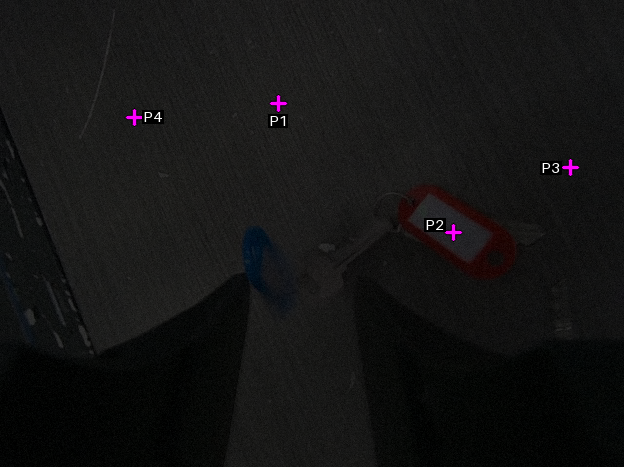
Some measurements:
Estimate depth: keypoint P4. Approximately 21.9 centimeters.
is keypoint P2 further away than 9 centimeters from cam Yes
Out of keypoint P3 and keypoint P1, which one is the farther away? Keypoint P1 is more distant.
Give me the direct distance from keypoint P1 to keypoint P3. Straight line: 12.4 centimeters.
